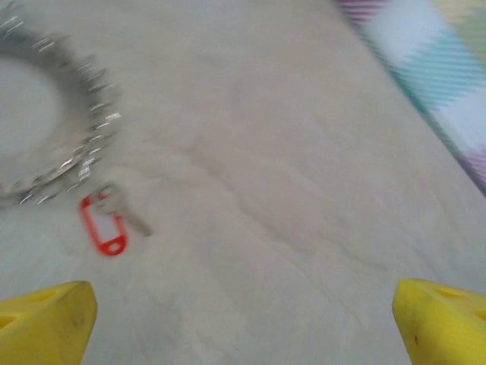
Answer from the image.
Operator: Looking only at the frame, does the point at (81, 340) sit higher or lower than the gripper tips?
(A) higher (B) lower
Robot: B
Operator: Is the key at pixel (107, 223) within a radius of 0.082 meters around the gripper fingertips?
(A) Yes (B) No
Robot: B
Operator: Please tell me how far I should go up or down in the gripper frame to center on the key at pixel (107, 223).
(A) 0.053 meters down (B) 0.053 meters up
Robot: A
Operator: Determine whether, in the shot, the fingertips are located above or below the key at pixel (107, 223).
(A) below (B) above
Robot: A
